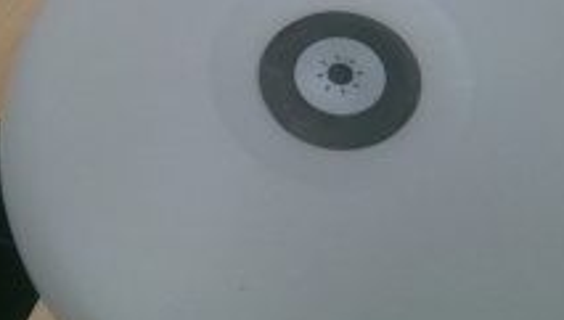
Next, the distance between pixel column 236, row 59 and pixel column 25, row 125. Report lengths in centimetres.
Around 2.5 centimetres, point to point.

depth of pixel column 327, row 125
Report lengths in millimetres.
I'd say 62 millimetres.

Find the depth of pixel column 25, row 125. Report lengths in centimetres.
Its depth is about 6.3 centimetres.

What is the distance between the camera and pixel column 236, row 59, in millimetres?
It's about 64 millimetres away.

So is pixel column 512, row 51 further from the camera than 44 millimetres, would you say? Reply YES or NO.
YES.

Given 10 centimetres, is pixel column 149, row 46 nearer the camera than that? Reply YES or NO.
YES.

